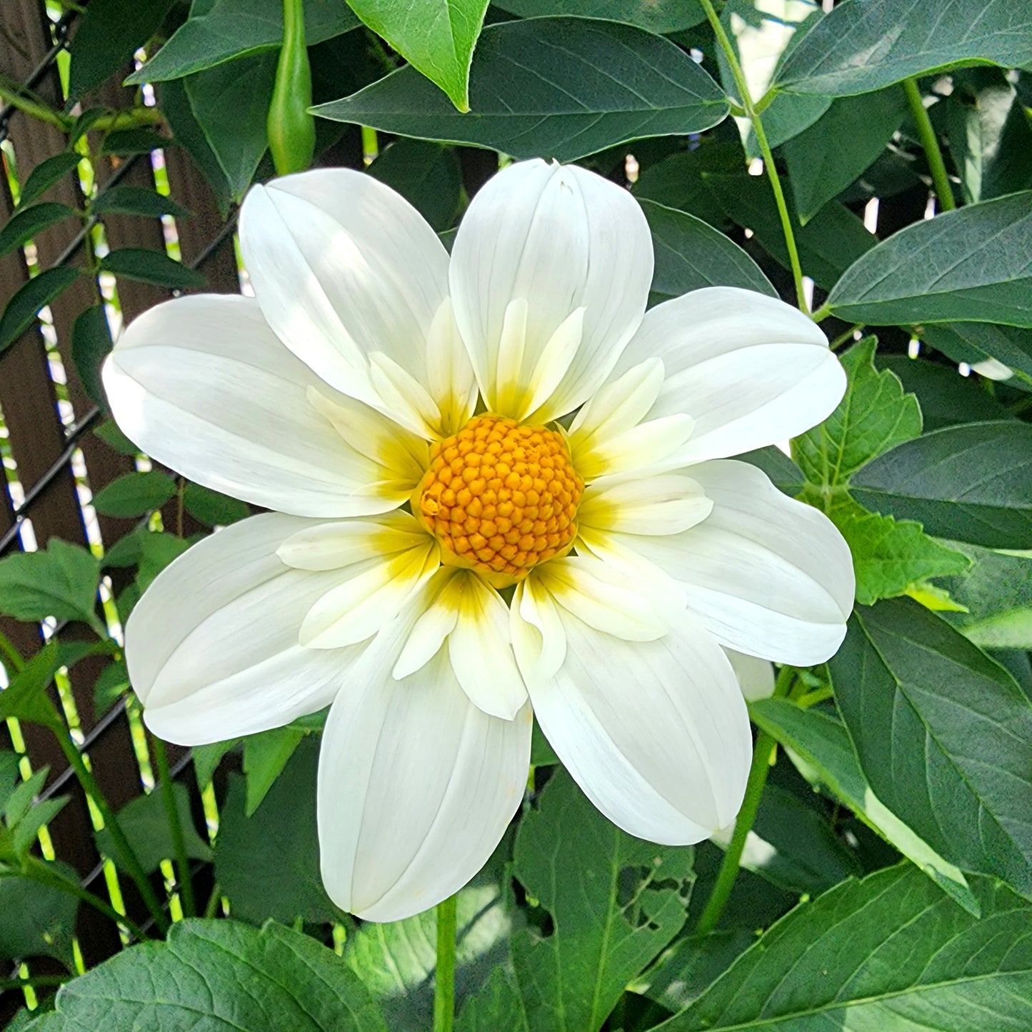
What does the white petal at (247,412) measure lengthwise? 3.9 cm
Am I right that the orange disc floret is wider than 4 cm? no
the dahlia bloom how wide 8.8 cm
